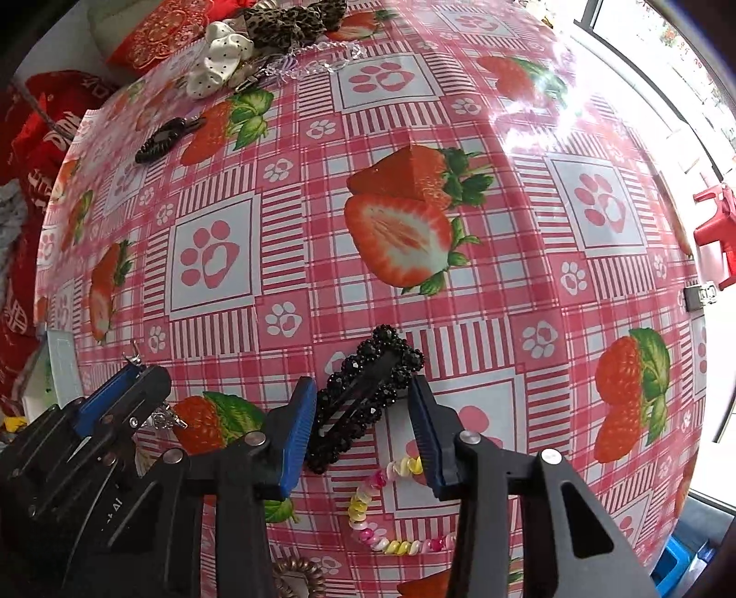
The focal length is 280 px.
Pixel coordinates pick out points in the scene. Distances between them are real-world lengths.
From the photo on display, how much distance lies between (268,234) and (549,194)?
164 millimetres

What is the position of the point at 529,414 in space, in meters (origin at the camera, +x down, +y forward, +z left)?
(0.049, 0.115, -0.083)

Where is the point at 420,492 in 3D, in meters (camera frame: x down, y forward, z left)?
(0.088, 0.118, -0.029)

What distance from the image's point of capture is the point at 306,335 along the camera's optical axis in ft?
0.451

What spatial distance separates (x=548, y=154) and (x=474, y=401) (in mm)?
158

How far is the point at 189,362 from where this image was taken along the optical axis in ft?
0.480

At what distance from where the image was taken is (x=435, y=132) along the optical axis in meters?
0.142

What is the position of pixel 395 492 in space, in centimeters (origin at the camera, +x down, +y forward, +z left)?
(8.9, 12.1, -1.7)

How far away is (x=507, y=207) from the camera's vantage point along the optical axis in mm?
129

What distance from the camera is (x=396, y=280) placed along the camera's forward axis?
0.439ft

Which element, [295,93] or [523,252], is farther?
[295,93]

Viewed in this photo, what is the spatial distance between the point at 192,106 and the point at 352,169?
0.205 metres

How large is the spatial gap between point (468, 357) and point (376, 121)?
14.8cm

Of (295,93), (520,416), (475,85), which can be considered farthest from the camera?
(295,93)

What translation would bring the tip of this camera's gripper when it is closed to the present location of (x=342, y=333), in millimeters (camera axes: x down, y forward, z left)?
(-27, 6, 10)

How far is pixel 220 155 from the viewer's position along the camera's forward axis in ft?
0.539

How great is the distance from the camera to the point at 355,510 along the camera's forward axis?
116 mm

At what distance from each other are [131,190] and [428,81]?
0.269 m

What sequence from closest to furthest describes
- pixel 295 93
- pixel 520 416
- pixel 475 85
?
pixel 520 416 < pixel 475 85 < pixel 295 93

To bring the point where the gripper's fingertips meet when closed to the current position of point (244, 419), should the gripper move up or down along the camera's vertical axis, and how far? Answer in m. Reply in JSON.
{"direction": "down", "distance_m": 0.021}

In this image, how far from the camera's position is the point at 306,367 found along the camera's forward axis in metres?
0.135

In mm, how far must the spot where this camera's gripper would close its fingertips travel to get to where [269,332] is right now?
56

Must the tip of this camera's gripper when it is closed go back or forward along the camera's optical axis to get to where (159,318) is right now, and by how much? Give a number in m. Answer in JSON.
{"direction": "forward", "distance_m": 0.025}

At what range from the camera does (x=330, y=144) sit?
15.1 centimetres

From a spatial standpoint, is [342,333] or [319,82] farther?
[319,82]

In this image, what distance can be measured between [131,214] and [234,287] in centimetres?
14.9
